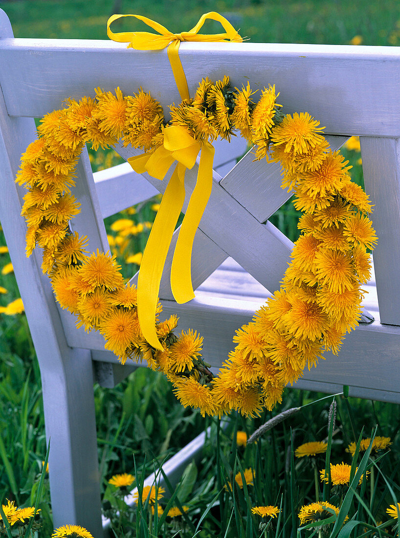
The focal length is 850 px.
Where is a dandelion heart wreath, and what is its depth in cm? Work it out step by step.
Position in the image: (303, 280)
Edges: (35, 141), (355, 326)
Apparent span = sqrt((355 - 35)^2 + (326 - 141)^2) = 370 px
Physical span: about 27.5 cm
Distance = focal length * physical span / apparent span = 850 * 27.5 / 370 = 63.2 cm
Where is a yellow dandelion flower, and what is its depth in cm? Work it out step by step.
Position in the image: (263, 119)
Edges: (257, 158), (270, 85)
Apparent span = sqrt((270 - 257)^2 + (158 - 85)^2) = 74 px
Physical span: about 5.1 cm
Distance = focal length * physical span / apparent span = 850 * 5.1 / 74 = 58.6 cm
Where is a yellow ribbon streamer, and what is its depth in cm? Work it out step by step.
Position in the image: (161, 167)
Edges: (161, 347), (182, 33)
Apparent span = sqrt((182 - 161)^2 + (347 - 33)^2) = 315 px
Physical span: about 24.3 cm
Distance = focal length * physical span / apparent span = 850 * 24.3 / 315 = 65.6 cm
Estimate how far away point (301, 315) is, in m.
0.606
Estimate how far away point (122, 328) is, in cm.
68.0
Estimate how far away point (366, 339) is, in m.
0.671
